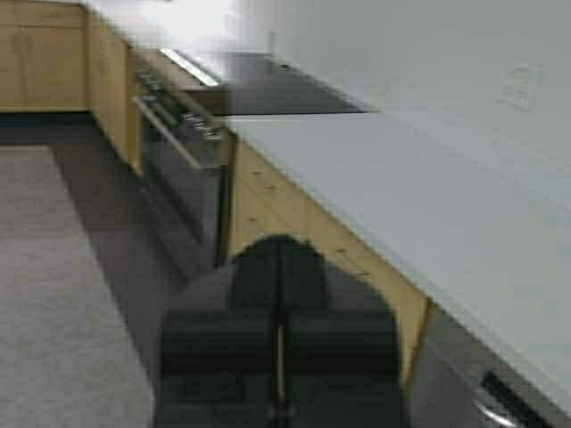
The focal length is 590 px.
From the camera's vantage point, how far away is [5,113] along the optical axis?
3446mm

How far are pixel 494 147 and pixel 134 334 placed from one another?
4.184 feet

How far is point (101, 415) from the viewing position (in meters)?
1.652

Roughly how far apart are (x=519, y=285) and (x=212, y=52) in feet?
5.947

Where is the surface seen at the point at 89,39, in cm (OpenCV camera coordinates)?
(-108.7, -103.8, 325.1)

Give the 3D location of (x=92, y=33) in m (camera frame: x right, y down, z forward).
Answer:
(-1.052, -1.053, 3.191)

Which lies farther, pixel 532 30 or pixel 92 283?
pixel 92 283

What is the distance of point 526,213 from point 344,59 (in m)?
1.037

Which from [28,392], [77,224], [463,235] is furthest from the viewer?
[77,224]

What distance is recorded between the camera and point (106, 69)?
9.894ft

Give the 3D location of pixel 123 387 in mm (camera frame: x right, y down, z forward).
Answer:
(-487, 478, 1755)

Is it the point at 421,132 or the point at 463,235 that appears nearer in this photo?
the point at 463,235

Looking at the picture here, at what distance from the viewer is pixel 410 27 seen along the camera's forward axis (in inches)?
72.59

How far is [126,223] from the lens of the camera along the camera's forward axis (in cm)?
262.8

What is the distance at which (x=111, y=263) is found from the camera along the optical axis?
2326mm

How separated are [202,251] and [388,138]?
28.99 inches

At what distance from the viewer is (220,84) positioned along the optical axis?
81.29 inches

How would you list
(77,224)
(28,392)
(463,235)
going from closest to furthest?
(463,235) < (28,392) < (77,224)

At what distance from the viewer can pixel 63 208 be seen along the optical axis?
8.780ft

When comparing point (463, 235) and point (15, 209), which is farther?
point (15, 209)

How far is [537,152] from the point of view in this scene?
1508mm

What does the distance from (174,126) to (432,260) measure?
120.6 centimetres

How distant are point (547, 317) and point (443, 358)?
188 mm
